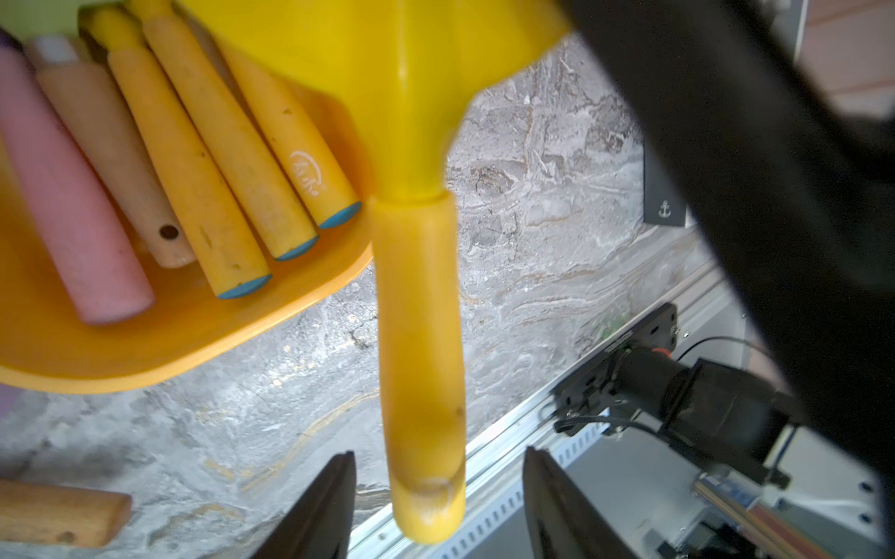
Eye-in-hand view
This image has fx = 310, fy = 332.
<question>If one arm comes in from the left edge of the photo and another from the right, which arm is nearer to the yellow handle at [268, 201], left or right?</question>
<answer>left</answer>
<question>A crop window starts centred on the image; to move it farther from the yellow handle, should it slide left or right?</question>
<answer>right</answer>
